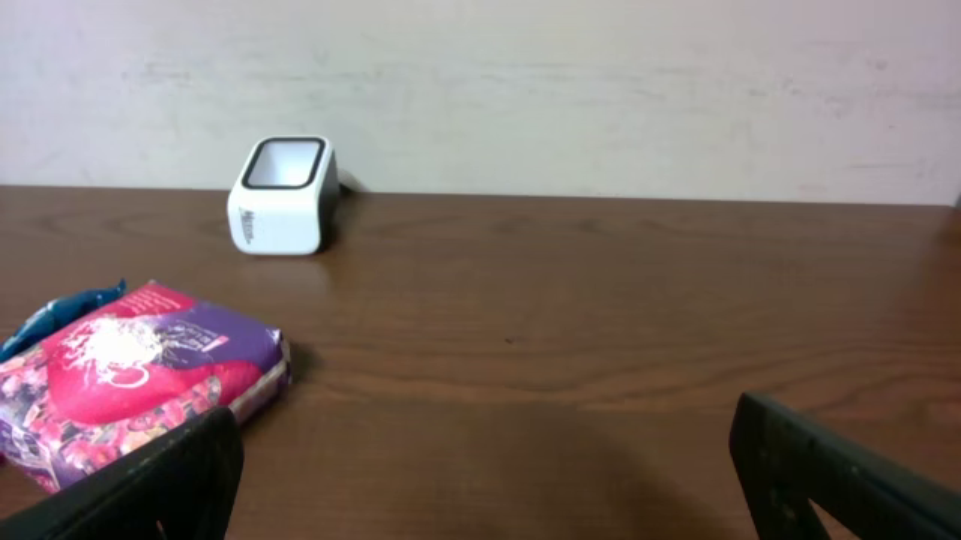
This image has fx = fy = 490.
In distance from the camera, the pink-purple package compared with the small white box-shaped barcode scanner is closer.
Direction to move the gripper sideways, toward the pink-purple package: left.
Along the image's vertical axis, the small white box-shaped barcode scanner is displaced from the pink-purple package in this direction: up.
